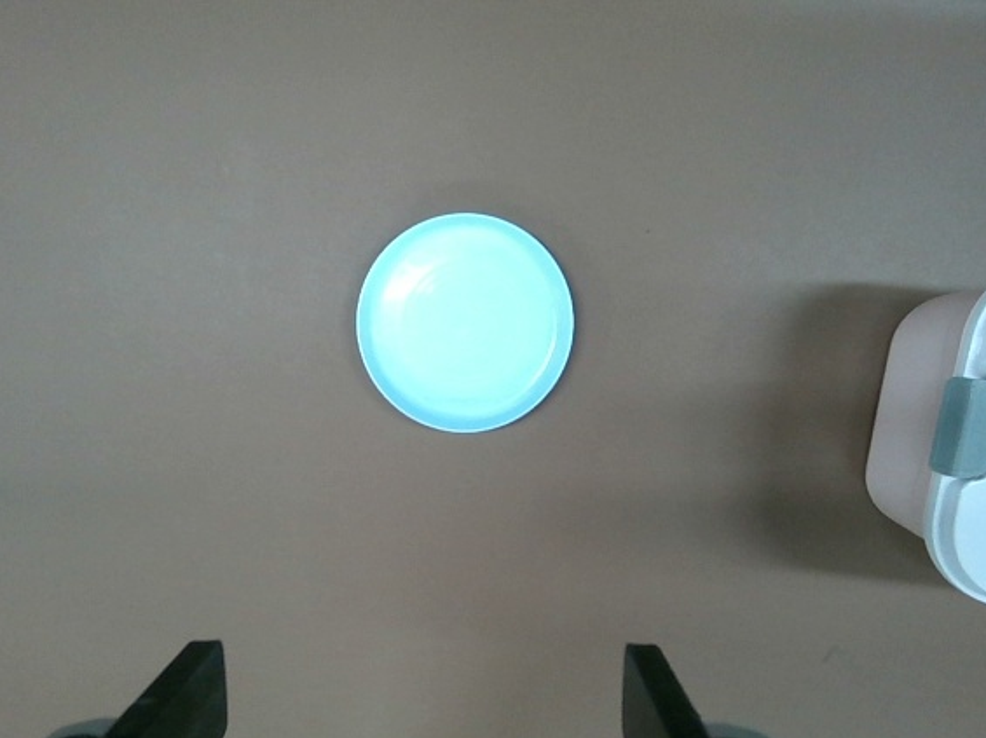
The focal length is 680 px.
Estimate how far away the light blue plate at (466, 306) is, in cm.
57.7
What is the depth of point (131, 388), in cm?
61.9
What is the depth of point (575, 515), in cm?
61.5
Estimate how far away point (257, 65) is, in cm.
57.2
